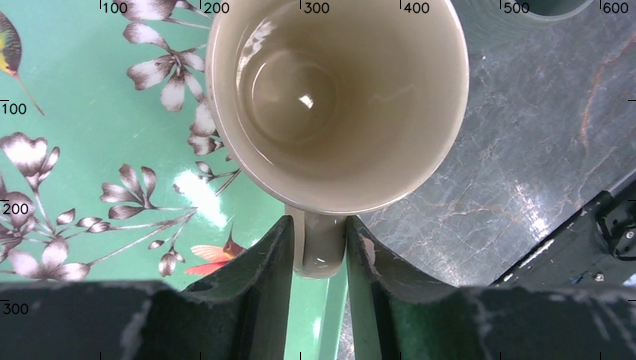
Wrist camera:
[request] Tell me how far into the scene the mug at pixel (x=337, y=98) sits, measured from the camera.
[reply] 161mm
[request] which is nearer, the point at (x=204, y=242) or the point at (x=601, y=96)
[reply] the point at (x=204, y=242)
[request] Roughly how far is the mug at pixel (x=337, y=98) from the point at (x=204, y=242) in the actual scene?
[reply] 158mm
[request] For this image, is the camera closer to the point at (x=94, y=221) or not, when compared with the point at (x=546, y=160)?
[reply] yes
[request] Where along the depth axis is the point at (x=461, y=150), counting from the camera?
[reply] 286mm
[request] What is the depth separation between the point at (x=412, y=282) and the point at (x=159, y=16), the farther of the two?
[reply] 136mm
